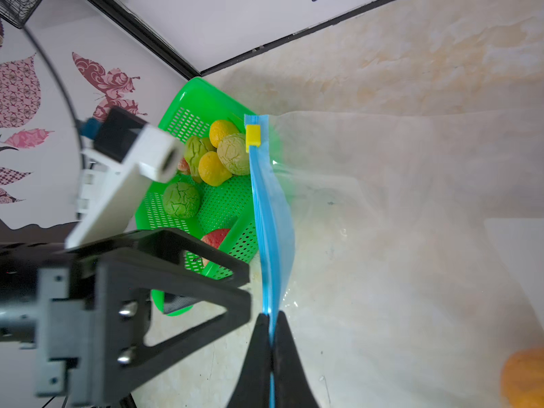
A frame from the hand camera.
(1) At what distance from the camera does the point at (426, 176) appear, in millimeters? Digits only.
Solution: 235
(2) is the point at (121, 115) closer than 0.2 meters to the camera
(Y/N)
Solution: Y
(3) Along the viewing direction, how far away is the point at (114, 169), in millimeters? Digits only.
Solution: 140
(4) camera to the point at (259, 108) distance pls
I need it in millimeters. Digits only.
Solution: 448
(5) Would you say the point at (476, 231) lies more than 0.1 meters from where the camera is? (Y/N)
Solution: Y
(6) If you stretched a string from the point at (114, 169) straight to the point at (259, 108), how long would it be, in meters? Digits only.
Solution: 0.35
